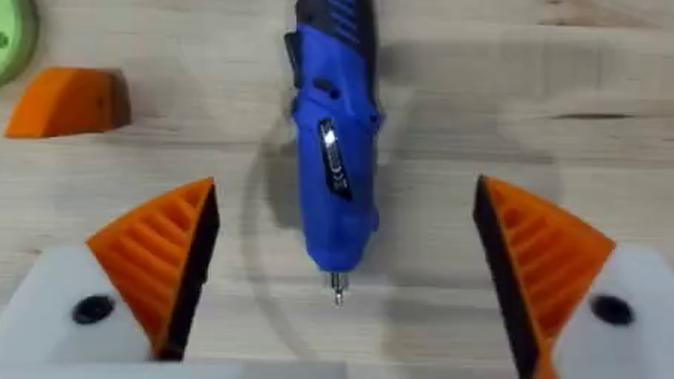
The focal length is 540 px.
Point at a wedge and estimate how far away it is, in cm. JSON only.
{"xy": [65, 102], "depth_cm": 29.5}
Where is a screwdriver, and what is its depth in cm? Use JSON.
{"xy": [335, 128], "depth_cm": 31.8}
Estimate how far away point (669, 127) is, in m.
0.356
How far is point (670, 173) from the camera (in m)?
0.360
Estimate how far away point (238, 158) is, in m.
0.362
